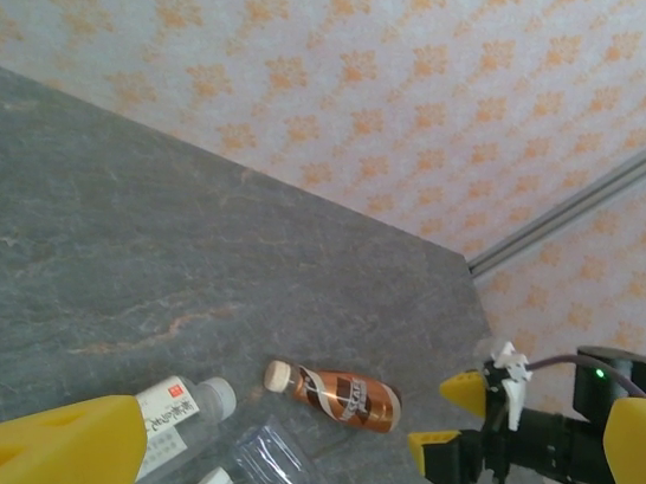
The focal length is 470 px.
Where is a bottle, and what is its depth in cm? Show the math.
Location: (359, 401)
Edges: (266, 370), (400, 415)
Size in the image = sqrt((400 - 266)^2 + (415 - 370)^2) = 141 px
Real size ≈ 16.6 cm
Depth = focal length * real size / size in the image = 470 * 16.6 / 141 = 55.3 cm
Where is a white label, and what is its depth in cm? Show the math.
Location: (167, 404)
Edges: (153, 386), (174, 425)
Size in the image = sqrt((174 - 153)^2 + (425 - 386)^2) = 44 px
Real size ≈ 3.8 cm
Depth = focal length * real size / size in the image = 470 * 3.8 / 44 = 40.6 cm
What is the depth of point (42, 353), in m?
0.387
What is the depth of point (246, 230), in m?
0.626
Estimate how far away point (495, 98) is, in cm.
68.9
